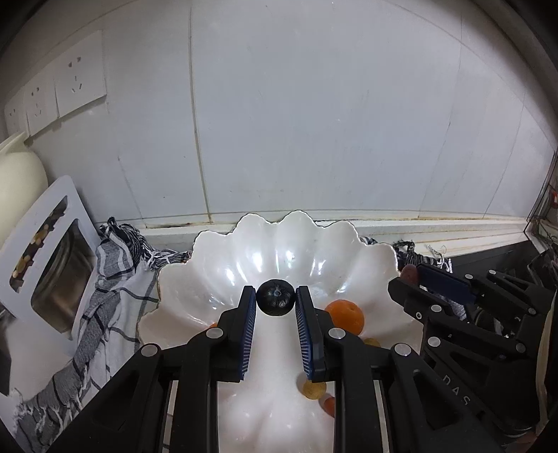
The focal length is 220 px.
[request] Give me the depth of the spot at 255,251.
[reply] Roughly 10.4 in.
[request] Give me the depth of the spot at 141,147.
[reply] Roughly 8.3 in.
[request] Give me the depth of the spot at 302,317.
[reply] Roughly 3.4 in.
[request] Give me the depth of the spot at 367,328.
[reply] Roughly 8.6 in.
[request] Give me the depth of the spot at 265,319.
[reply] Roughly 9.0 in.
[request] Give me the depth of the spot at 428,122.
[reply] Roughly 8.6 in.
